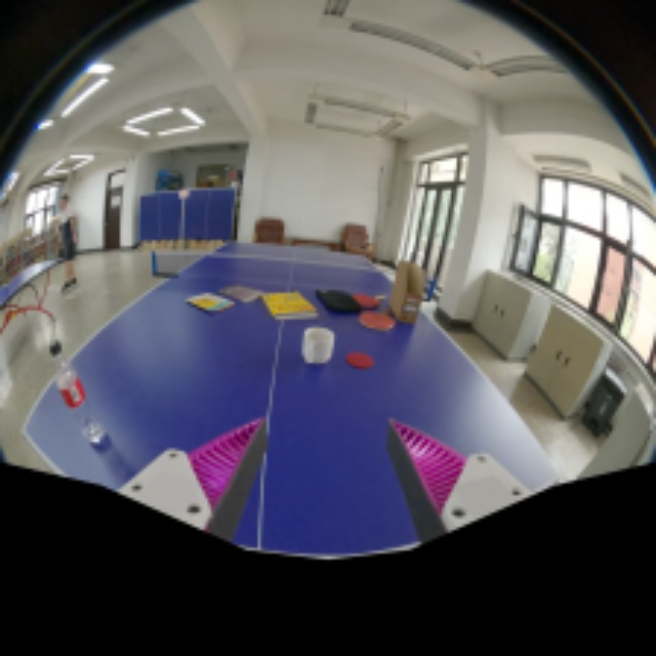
Distance of the white cup near (317, 344) from camera < 0.57m? True or false? False.
From this vantage point, how far off is pixel (402, 194)? In metres, please. Approximately 5.85m.
What depth does the camera see the blue tabletop near (177, 367) at? In metres, please. Approximately 0.64m.
What's the depth to pixel (440, 183)? In metres, please. Approximately 4.30m.
How far is pixel (235, 165) from me, looking through this camera? In metres, please. Approximately 6.96m.
Camera-to-pixel (209, 159) range? In metres, please. Approximately 6.69m.
